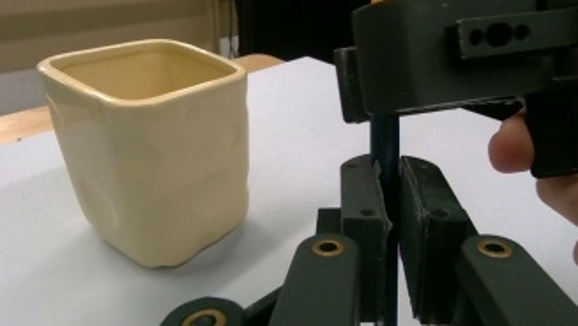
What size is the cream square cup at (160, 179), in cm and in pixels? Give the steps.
Real size ≈ 13.8 cm
Edges: (136, 41), (175, 264)
Size in pixels = √((175 − 136)² + (264 − 41)²) = 226 px
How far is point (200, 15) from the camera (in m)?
1.737
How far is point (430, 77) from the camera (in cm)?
9.5
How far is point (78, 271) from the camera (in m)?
0.226
